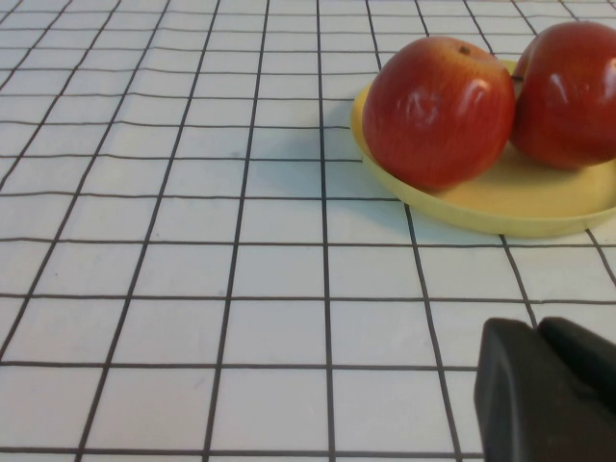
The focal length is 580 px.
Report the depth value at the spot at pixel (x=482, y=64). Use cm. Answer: It's 30.0 cm away.
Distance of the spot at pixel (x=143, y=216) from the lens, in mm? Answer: It's about 333 mm away.
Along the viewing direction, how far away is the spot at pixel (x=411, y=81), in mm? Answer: Depth: 300 mm.
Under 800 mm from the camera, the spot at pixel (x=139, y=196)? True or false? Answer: True
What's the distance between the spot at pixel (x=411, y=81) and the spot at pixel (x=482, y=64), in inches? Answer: That's roughly 1.5 in.
